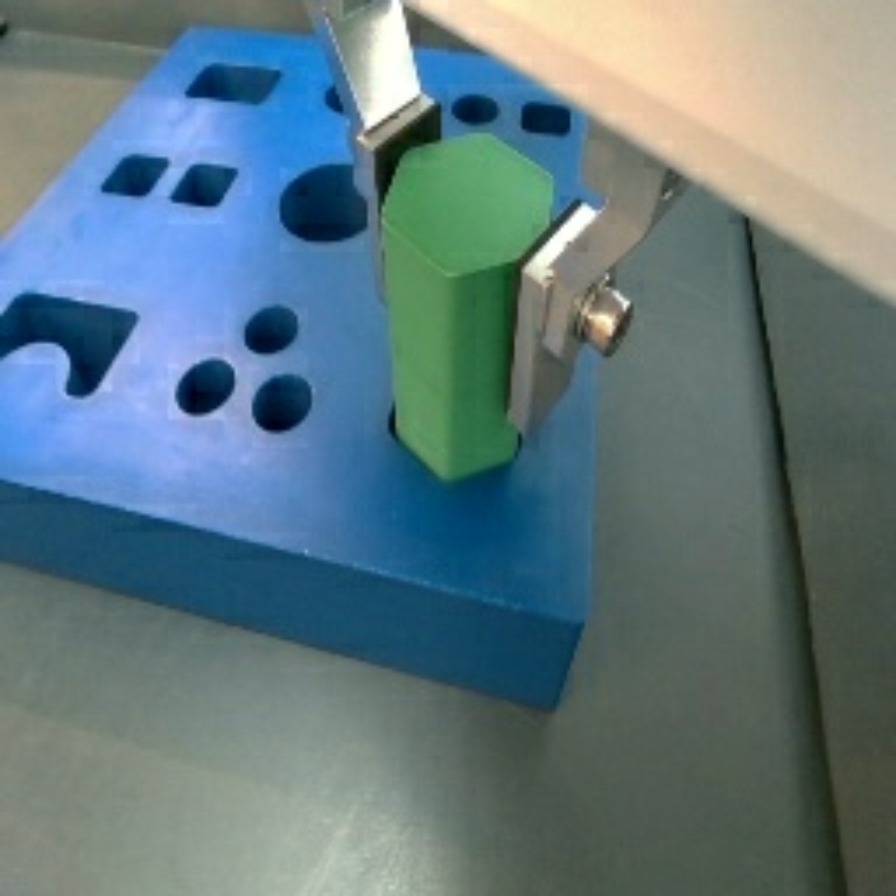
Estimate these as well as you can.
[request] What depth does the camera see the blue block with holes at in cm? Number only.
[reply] 18.4
